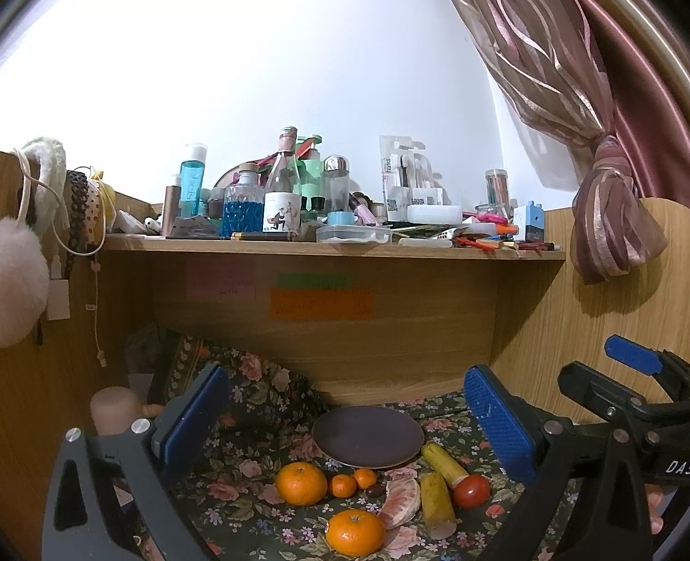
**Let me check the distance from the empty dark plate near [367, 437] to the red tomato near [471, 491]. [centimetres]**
22.9 centimetres

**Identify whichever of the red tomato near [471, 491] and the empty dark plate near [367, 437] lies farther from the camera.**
the empty dark plate

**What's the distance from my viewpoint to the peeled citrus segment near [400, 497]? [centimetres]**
27.9 centimetres

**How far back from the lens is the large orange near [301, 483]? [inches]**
11.0 inches

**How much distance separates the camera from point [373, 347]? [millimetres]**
580 millimetres

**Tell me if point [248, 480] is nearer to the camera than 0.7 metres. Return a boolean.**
true

